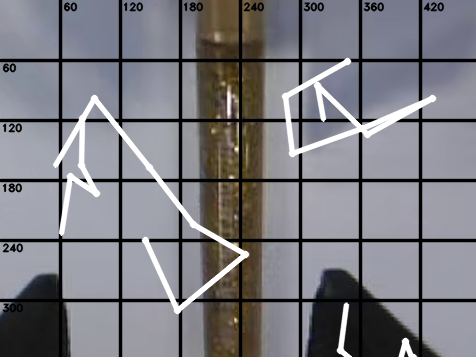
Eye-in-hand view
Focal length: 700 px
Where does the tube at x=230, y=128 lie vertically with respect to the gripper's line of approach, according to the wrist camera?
15 mm up
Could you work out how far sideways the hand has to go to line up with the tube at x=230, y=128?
10 mm to the right
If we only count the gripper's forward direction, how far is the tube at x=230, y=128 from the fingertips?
approximately 37 mm
